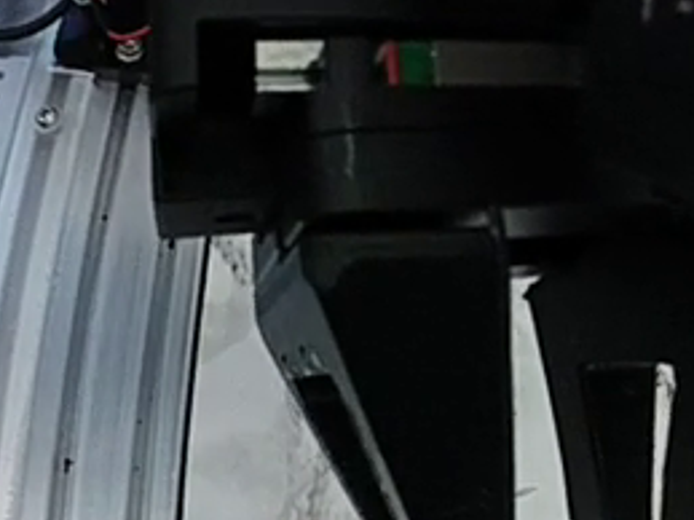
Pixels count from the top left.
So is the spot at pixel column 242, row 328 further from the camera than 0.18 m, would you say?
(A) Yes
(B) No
(A) Yes
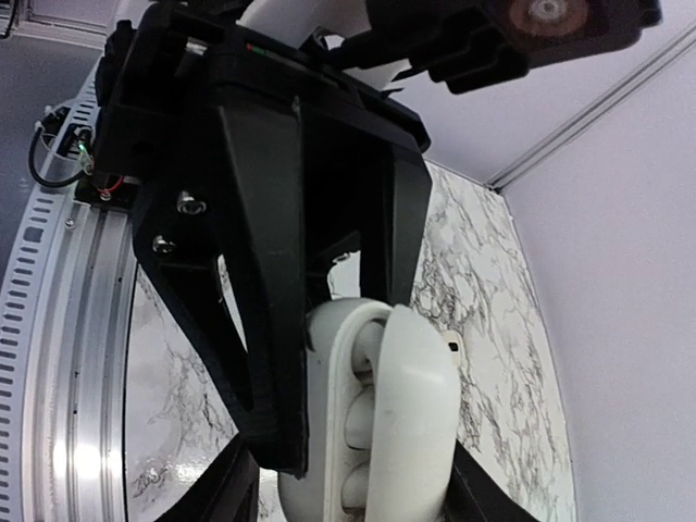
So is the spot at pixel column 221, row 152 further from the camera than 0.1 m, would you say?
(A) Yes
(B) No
(B) No
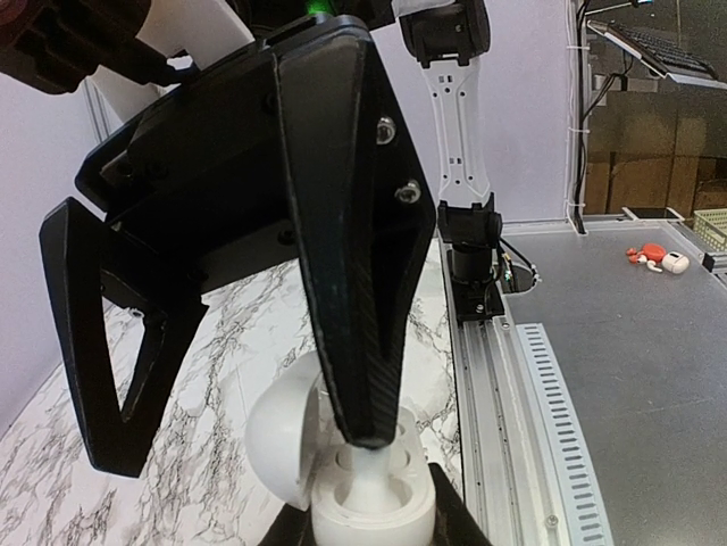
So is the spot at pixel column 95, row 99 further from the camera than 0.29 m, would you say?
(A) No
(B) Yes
(B) Yes
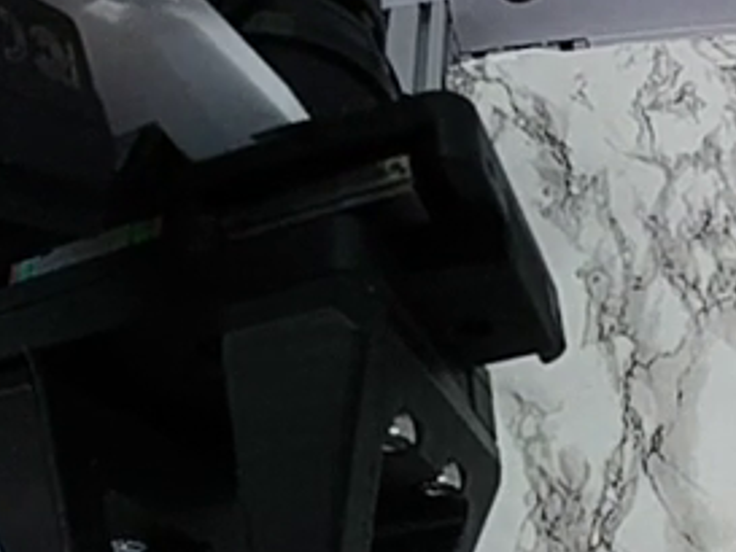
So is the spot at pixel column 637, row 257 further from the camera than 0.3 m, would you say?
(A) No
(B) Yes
(B) Yes
